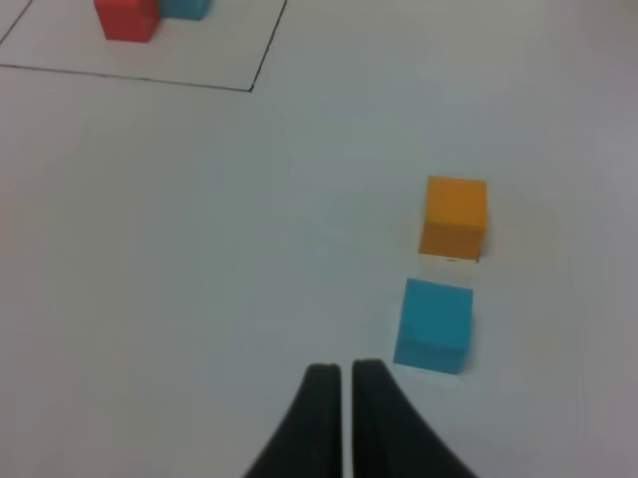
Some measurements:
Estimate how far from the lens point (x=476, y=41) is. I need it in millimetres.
561 millimetres.
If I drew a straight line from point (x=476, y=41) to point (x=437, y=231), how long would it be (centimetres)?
24.9 centimetres.
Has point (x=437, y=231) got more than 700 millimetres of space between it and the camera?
No.
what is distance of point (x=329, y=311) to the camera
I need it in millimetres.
397 millimetres.
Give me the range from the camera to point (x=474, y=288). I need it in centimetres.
40.8 centimetres.
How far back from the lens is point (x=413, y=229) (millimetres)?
436 millimetres.
